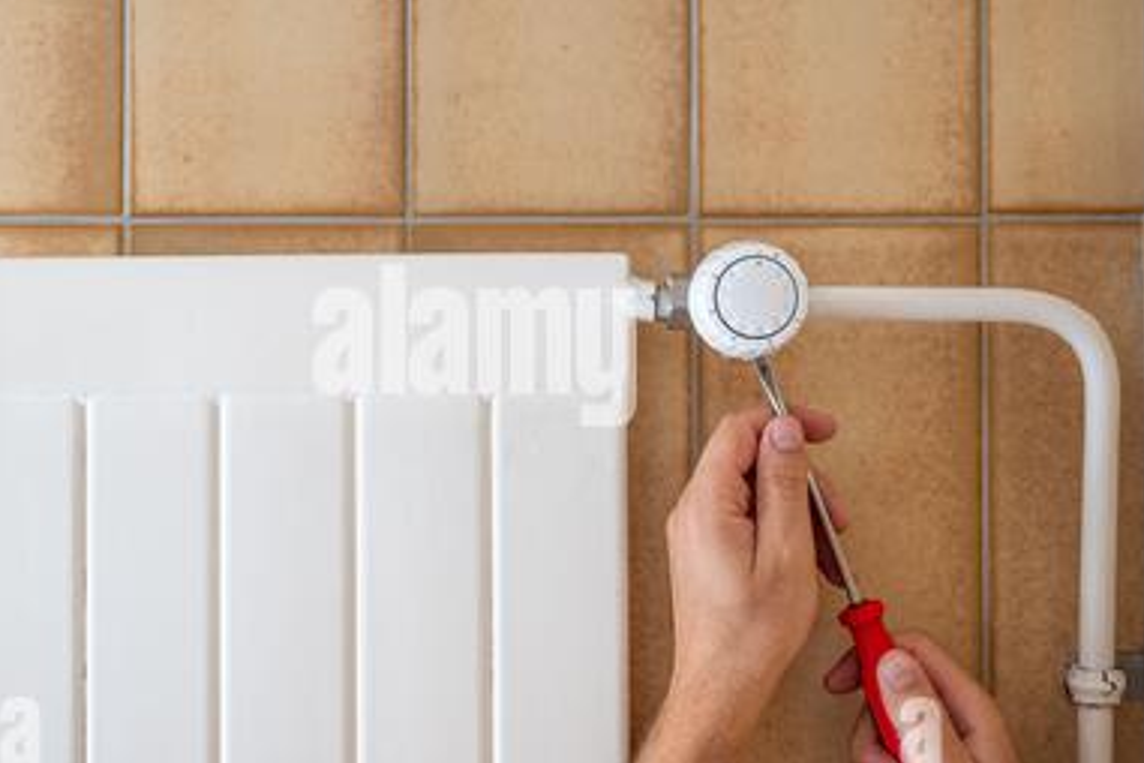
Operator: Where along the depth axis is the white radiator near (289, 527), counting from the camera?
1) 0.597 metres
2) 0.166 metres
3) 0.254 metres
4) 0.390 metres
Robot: 1
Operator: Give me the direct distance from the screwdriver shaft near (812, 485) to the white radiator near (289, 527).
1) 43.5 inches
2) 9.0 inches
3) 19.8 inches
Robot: 2
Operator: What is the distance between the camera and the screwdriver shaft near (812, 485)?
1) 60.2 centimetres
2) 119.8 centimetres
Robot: 1
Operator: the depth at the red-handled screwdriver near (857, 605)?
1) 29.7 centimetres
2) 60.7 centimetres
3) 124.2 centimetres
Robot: 2
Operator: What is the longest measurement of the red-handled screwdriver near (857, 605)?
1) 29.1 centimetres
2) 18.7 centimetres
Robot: 2
